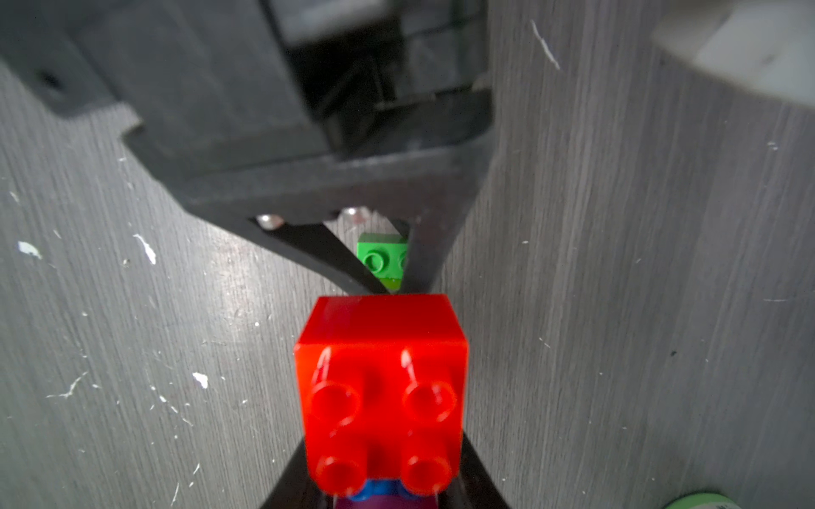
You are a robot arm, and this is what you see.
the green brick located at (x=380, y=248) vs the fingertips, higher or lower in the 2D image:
Higher
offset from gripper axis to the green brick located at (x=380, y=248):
Left: 0.8 cm, up: 3.1 cm
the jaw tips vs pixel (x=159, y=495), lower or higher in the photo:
Higher
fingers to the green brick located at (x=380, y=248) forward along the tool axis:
5.9 cm
